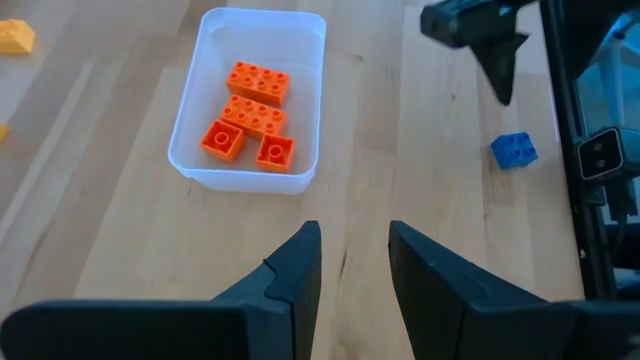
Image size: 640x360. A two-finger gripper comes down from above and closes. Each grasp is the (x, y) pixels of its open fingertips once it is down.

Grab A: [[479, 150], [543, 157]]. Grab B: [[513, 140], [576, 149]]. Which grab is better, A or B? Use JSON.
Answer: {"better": "A", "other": "finger_hits_object"}

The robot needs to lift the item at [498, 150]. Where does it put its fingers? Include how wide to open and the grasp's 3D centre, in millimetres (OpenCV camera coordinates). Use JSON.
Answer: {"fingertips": [[472, 141], [550, 164]], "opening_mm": 87, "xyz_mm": [208, -34, 354]}

